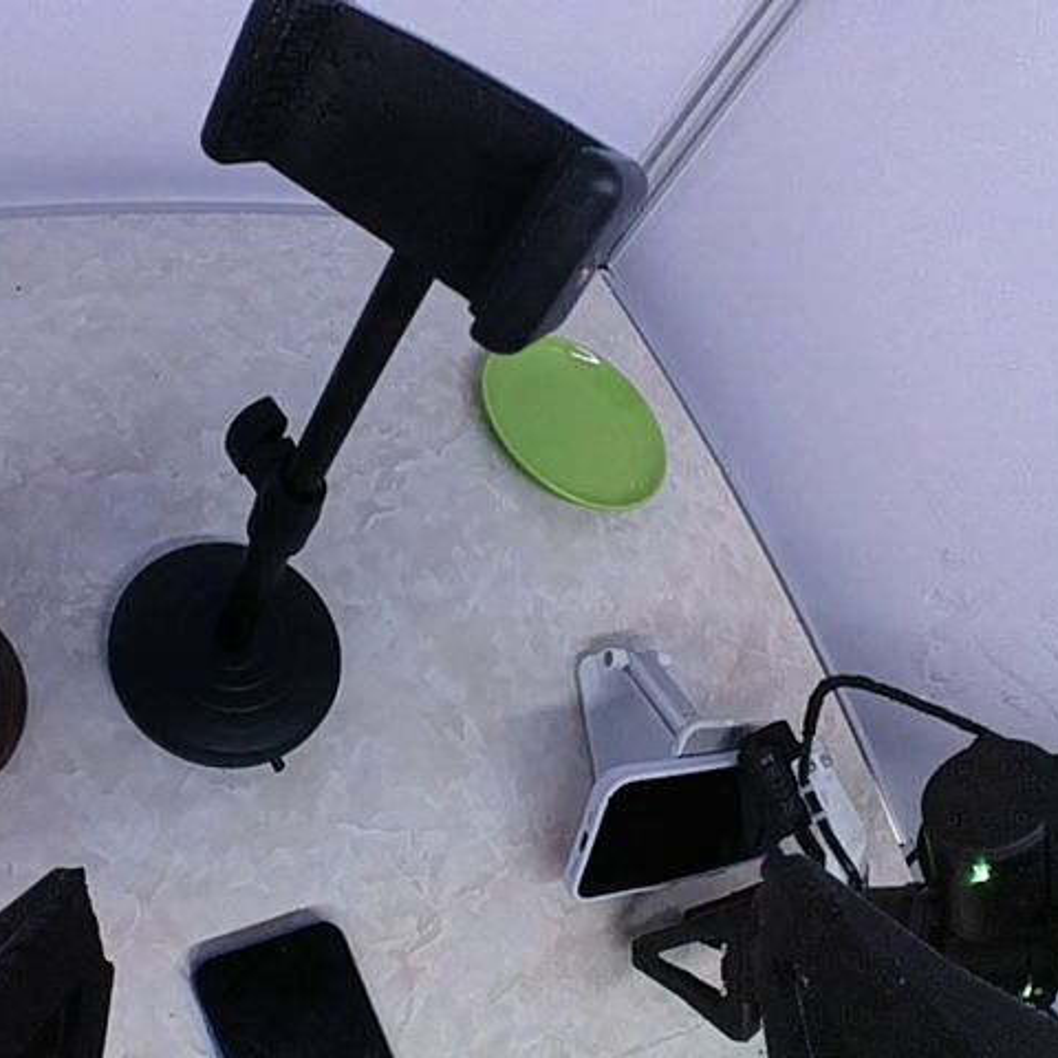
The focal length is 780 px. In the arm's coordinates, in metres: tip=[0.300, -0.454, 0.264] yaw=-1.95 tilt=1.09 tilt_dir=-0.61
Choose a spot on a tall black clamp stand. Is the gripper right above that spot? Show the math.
Tall black clamp stand: pixel (263, 640)
Going straight down, the gripper lands at: (188, 955)
Offset right in the picture ≈ 0.020 m
Offset up in the picture ≈ 0.146 m
Picture right, in the arm's axes = (cos(yaw), sin(yaw)) = (cos(-1.95), sin(-1.95)) = (-0.370, -0.929)
Picture up, in the arm's axes = (-sin(yaw), cos(yaw)) = (0.929, -0.370)
Move = offset right × picture right + offset up × picture up = 0.020 × (-0.370, -0.929) + 0.146 × (0.929, -0.370) = (0.128, -0.073) m
Goal = tip + move = (0.300, -0.454) + (0.128, -0.073) = (0.428, -0.527) m
Distance to move = √(0.128² + (-0.073)²) = 0.147 m
Lined up (within 0.02 m)? 0.147 ≥ 0.02, so no
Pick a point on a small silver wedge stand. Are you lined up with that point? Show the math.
Small silver wedge stand: pixel (633, 695)
Going straight down, the gripper lands at: (188, 955)
Offset right in the picture ≈ 0.225 m
Offset up in the picture ≈ 0.141 m
Picture right, in the arm's axes = (cos(yaw), sin(yaw)) = (cos(-1.95), sin(-1.95)) = (-0.370, -0.929)
Picture up, in the arm's axes = (-sin(yaw), cos(yaw)) = (0.929, -0.370)
Move = offset right × picture right + offset up × picture up = 0.225 × (-0.370, -0.929) + 0.141 × (0.929, -0.370) = (0.048, -0.261) m
Goal = tip + move = (0.300, -0.454) + (0.048, -0.261) = (0.348, -0.715) m
Distance to move = √(0.048² + (-0.261)²) = 0.265 m
Lined up (within 0.02 m)? 0.265 ≥ 0.02, so no
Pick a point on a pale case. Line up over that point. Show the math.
Pale case: pixel (664, 821)
Going straight down, the gripper lands at: (188, 955)
Offset right in the picture ≈ 0.212 m
Offset up in the picture ≈ 0.063 m
Picture right, in the arm's axes = (cos(yaw), sin(yaw)) = (cos(-1.95), sin(-1.95)) = (-0.370, -0.929)
Picture up, in the arm's axes = (-sin(yaw), cos(yaw)) = (0.929, -0.370)
Move = offset right × picture right + offset up × picture up = 0.212 × (-0.370, -0.929) + 0.063 × (0.929, -0.370) = (-0.020, -0.220) m
Goal = tip + move = (0.300, -0.454) + (-0.020, -0.220) = (0.280, -0.674) m
Distance to move = √((-0.020)² + (-0.220)²) = 0.221 m
Lined up before the move (within 0.02 m)? 0.221 ≥ 0.02, so no
